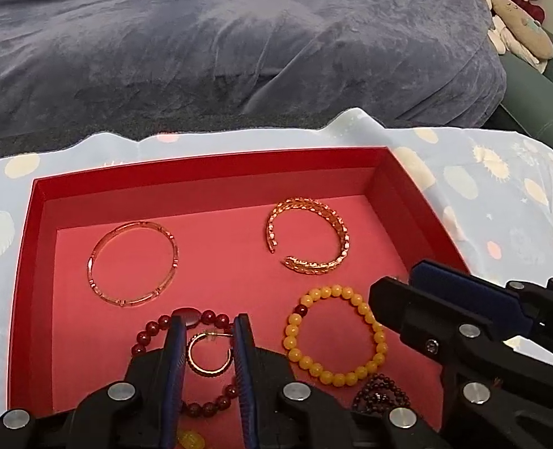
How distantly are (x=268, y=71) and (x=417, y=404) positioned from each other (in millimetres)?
685

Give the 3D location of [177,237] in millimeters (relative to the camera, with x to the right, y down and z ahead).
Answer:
(-64, 8, 219)

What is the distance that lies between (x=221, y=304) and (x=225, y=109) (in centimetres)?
62.1

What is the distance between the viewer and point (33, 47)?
51.5cm

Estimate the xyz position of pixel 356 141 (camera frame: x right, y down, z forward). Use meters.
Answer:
(0.077, -0.077, 0.317)

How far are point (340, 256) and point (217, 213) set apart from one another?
0.288 feet

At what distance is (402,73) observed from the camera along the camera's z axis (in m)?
0.809

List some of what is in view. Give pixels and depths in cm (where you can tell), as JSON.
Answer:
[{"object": "blue-covered sofa", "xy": [179, 8], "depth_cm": 64.6}, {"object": "thin gold bangle", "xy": [132, 270]}, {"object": "open gold cuff", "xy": [307, 243], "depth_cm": 23.7}, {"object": "red tray", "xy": [208, 167], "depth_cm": 21.0}, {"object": "small gold hoop earring", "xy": [208, 358]}, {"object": "dark red bead bracelet", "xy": [145, 336]}]

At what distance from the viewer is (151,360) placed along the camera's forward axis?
9.0cm

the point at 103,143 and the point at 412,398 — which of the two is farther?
the point at 103,143

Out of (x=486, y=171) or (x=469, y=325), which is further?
(x=486, y=171)

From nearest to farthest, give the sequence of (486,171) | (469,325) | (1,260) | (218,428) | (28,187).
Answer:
(469,325)
(218,428)
(1,260)
(28,187)
(486,171)

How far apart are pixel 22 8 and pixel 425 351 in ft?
3.770

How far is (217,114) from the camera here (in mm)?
736

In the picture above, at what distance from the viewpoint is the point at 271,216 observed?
239mm

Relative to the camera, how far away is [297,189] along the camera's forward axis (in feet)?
0.816

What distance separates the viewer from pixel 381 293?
0.128 m

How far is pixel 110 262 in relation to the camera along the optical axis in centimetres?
19.7
